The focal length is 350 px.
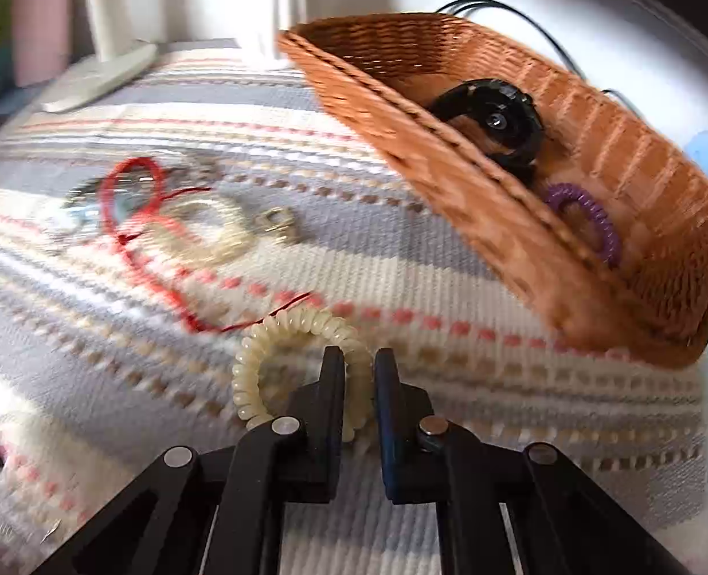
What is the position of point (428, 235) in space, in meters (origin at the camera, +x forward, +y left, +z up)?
(0.174, -0.037, 0.026)

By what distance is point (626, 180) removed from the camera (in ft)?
0.607

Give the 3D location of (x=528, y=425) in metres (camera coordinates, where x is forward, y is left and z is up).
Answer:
(0.123, -0.070, -0.056)

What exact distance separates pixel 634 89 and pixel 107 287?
0.529 meters

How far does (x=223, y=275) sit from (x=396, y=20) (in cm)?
23.9

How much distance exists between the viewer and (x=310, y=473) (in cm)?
6.8

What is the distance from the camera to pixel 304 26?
19.3cm

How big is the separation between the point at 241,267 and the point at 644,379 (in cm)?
21.0

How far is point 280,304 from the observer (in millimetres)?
148

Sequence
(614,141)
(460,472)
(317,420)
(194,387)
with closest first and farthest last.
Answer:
(460,472) < (317,420) < (194,387) < (614,141)

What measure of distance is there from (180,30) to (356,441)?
1.661 ft

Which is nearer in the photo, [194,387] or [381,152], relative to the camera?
[194,387]

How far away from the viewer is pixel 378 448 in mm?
117

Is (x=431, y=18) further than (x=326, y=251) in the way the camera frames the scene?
Yes

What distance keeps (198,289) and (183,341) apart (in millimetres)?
26

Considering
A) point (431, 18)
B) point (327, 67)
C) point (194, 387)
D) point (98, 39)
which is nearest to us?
point (194, 387)

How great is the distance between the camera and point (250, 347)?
129mm

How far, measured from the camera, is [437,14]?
23.8cm

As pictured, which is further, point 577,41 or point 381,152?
point 577,41

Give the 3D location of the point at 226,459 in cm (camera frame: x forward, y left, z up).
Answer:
(7.2, 3.0, -4.0)

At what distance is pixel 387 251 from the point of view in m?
0.167

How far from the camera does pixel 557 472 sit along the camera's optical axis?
0.060 meters

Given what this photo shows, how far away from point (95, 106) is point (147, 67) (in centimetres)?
8.5
